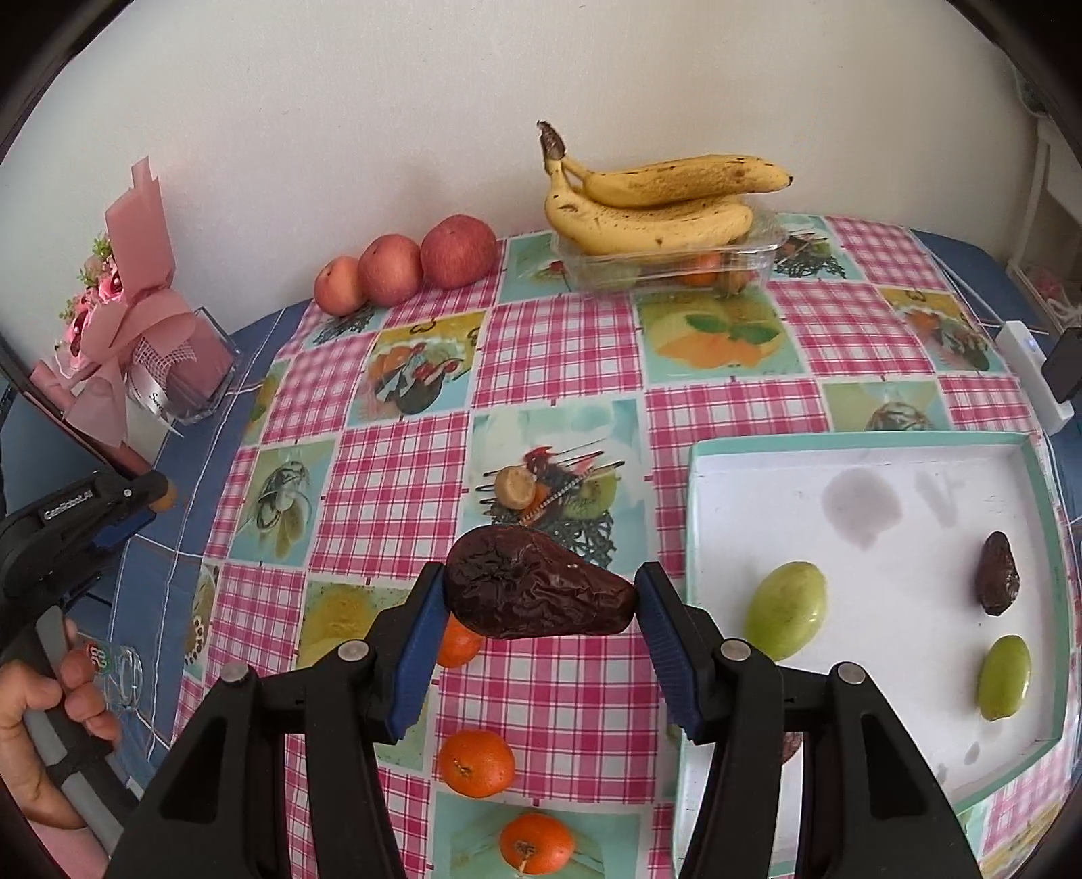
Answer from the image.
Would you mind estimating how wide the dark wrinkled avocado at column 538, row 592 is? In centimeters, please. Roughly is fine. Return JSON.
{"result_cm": 3}
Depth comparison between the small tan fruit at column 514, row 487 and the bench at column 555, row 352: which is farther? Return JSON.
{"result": "bench"}
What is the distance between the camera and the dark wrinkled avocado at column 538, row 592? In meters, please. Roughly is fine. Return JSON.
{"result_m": 0.11}
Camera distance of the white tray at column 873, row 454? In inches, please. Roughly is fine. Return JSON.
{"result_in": 8}
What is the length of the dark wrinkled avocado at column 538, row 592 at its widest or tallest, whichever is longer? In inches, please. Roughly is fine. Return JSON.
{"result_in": 2}
